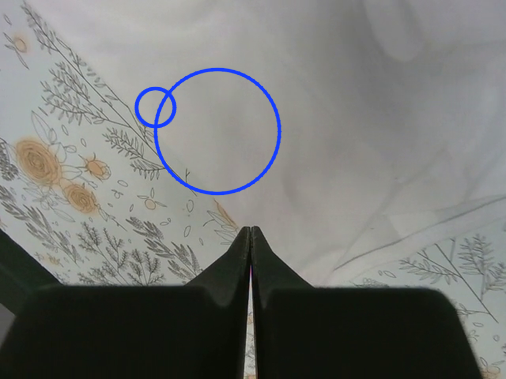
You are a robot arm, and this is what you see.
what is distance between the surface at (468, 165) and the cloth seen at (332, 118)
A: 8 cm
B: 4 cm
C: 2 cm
A
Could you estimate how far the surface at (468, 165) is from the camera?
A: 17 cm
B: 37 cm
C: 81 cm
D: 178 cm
A
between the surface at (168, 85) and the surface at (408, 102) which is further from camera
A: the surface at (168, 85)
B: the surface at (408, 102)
A
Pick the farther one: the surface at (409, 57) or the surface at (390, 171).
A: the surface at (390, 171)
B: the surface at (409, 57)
A
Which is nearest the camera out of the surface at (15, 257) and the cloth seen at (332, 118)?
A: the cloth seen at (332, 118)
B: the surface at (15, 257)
A
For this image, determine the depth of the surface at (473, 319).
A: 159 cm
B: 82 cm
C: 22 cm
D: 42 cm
C
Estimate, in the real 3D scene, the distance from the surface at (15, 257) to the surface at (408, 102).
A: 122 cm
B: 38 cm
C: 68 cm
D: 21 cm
B
